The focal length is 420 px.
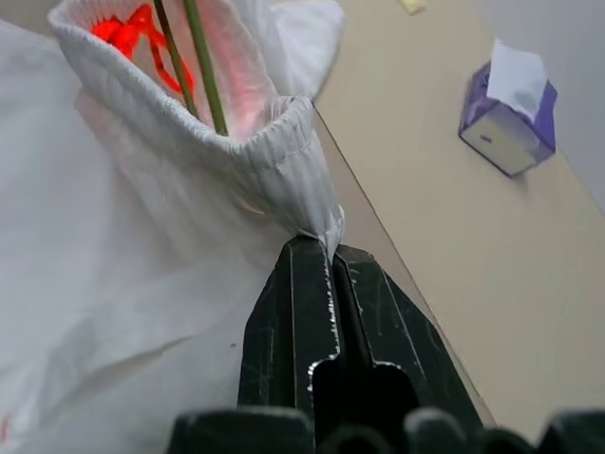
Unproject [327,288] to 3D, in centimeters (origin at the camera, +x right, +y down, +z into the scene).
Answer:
(0.4, 1.0, 7.0)

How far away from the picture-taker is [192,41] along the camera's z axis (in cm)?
13.3

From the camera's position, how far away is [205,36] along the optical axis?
137mm

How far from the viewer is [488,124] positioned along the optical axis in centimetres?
45.5

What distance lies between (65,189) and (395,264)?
0.248 m

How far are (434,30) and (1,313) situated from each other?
0.560 metres

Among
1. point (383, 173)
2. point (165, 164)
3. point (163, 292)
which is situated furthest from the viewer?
point (383, 173)

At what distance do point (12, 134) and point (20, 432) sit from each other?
164mm

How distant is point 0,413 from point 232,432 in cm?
17.3

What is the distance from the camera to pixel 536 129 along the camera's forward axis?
0.444 metres

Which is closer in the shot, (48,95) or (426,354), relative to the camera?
(426,354)

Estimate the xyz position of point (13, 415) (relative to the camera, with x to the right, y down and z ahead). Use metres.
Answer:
(-0.117, 0.076, 0.164)

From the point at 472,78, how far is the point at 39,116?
47.5 cm

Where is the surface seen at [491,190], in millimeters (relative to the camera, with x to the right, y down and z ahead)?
(211, -41, 469)

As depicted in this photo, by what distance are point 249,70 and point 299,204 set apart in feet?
0.231

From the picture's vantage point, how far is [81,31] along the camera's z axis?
111 mm

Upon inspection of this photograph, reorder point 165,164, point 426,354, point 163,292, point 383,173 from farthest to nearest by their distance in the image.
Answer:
point 383,173 > point 163,292 > point 165,164 > point 426,354

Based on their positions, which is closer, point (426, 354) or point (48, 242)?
point (426, 354)

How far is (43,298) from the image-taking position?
8.26 inches

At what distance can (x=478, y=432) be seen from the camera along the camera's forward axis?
0.169 feet

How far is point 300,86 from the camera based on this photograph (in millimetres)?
358

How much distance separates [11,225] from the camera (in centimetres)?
21.6

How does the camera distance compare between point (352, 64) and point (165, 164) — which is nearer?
point (165, 164)
